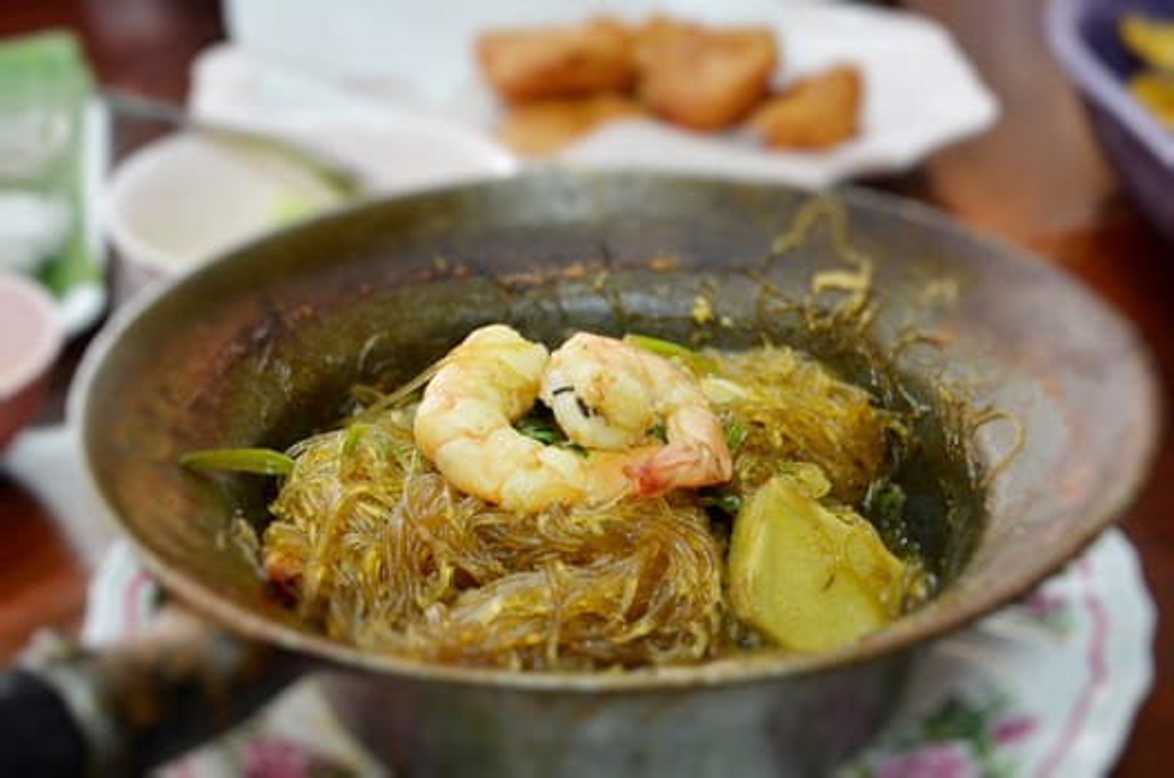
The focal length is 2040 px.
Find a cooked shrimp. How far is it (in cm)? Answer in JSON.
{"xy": [608, 445], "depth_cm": 34.6}
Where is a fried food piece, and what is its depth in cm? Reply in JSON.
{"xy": [556, 61], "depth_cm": 67.2}
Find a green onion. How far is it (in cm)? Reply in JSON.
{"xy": [241, 461], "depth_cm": 35.7}
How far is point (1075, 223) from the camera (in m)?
0.609
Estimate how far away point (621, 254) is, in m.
0.391
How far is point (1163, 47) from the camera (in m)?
0.607
